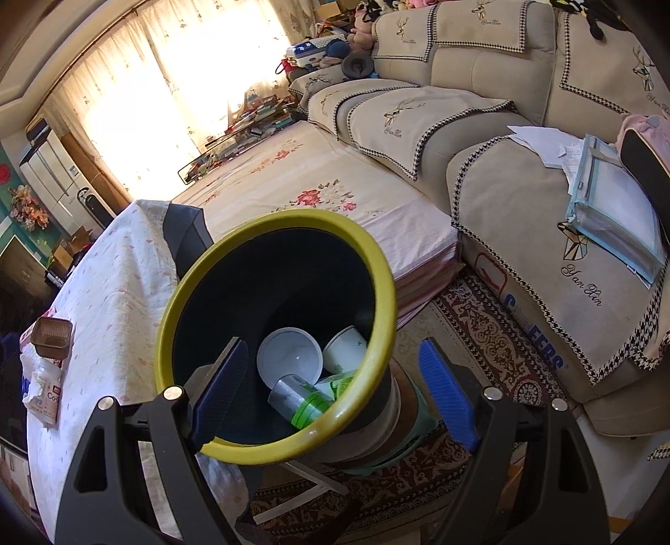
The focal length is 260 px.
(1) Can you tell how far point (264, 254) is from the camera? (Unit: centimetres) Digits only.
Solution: 28.1
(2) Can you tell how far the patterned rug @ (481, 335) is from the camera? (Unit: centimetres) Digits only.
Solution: 72.7
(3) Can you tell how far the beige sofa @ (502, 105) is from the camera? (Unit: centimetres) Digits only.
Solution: 66.2
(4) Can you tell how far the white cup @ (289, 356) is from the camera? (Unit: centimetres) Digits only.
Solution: 34.8
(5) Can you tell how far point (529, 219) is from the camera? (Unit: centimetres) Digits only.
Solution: 42.6
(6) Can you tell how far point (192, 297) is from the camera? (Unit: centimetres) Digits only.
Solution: 25.7
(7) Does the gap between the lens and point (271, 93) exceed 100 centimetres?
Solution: yes
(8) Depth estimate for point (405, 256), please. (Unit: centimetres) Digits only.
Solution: 76.9
